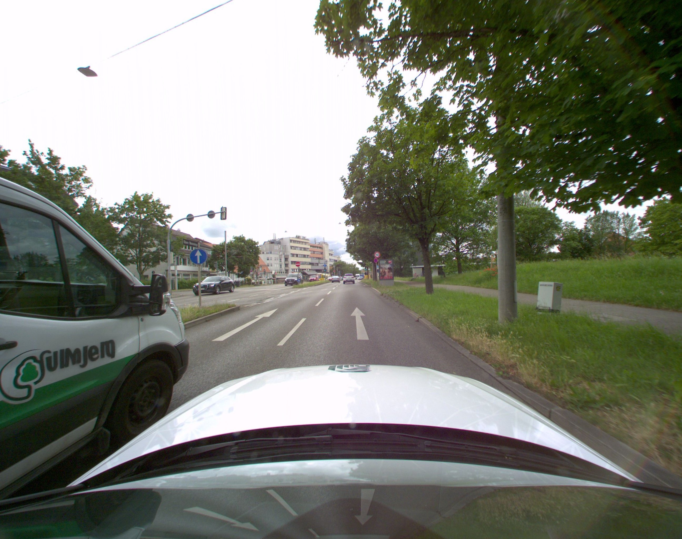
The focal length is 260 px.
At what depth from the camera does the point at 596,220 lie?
4583 centimetres

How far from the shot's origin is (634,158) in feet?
9.76

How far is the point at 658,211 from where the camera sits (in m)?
32.4

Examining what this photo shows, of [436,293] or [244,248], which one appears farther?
[244,248]

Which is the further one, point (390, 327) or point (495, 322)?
point (390, 327)

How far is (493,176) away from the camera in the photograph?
11.2 feet

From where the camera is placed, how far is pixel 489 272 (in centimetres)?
1742

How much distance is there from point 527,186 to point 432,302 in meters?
6.40

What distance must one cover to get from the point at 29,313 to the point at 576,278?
15.0 m

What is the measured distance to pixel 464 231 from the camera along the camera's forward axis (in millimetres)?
25054

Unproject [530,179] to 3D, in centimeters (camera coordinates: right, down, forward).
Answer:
(225, -107, 311)

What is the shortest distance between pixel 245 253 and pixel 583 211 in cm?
5920

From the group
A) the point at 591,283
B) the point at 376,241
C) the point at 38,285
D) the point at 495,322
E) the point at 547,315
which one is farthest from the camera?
the point at 376,241

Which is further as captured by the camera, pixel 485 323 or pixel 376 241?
pixel 376 241

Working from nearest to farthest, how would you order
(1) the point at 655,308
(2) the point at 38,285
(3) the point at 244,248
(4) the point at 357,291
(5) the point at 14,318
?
(5) the point at 14,318 < (2) the point at 38,285 < (1) the point at 655,308 < (4) the point at 357,291 < (3) the point at 244,248

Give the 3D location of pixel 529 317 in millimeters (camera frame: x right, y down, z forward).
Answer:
(4209, 1117, 5841)

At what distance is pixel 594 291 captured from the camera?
905cm

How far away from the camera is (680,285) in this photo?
23.9 feet

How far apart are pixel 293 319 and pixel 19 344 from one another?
6562 millimetres

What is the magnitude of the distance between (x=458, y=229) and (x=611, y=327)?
70.7 ft

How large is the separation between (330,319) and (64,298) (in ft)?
22.0

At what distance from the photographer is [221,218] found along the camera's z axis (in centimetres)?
1910

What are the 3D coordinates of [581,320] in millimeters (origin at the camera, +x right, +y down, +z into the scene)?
(4986, 1099, 5396)
